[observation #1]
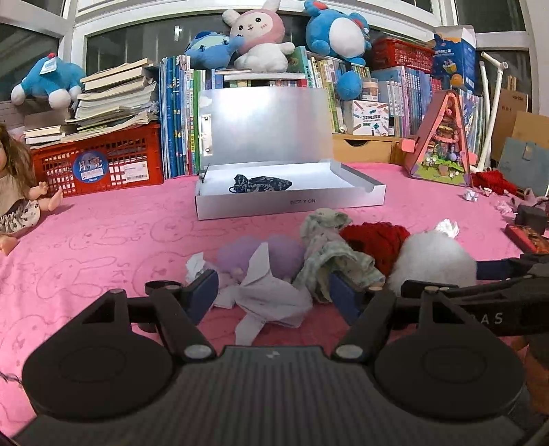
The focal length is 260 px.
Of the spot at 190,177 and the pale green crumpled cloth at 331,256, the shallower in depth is the pale green crumpled cloth at 331,256.
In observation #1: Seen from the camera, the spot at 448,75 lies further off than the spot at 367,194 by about 27.4 centimetres.
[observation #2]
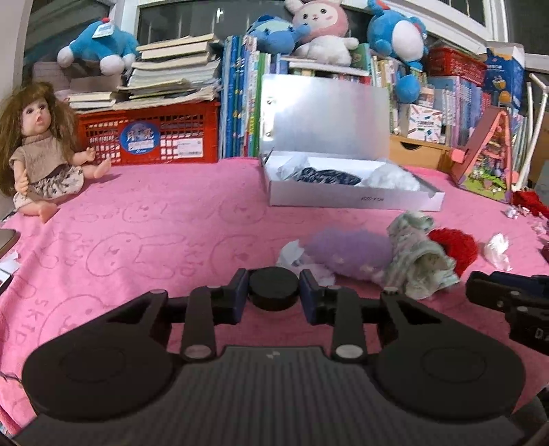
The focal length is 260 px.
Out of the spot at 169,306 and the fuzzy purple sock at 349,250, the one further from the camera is the fuzzy purple sock at 349,250.
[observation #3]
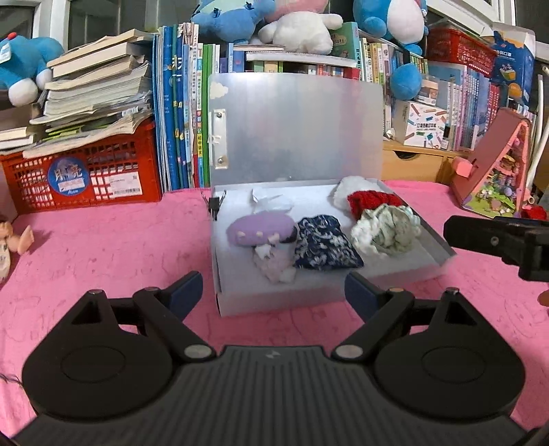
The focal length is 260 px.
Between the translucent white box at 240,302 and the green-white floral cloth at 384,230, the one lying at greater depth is the green-white floral cloth.
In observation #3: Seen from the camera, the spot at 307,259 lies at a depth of 27.3 centimetres.
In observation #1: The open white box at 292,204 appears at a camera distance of 36.9 centimetres.
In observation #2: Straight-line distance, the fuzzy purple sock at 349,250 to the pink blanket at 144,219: 24.4 centimetres.
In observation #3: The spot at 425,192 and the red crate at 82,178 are 71.3 centimetres apart.
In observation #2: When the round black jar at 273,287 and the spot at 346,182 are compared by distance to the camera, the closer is the round black jar at 273,287.
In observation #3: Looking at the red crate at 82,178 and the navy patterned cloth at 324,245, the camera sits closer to the navy patterned cloth.
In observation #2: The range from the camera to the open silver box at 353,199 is 35.7 centimetres.
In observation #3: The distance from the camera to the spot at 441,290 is 26.8 centimetres.
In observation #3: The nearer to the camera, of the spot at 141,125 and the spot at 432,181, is the spot at 141,125.
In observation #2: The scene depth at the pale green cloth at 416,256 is 17.3 centimetres.
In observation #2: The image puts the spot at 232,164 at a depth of 55.0 centimetres.
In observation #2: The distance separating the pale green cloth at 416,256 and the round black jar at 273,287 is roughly 11.8 centimetres.
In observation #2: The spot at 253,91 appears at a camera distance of 53.4 centimetres.
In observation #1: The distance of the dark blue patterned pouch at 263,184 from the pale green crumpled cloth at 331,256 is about 25.2 centimetres.
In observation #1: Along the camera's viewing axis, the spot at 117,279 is 21.9 centimetres out.
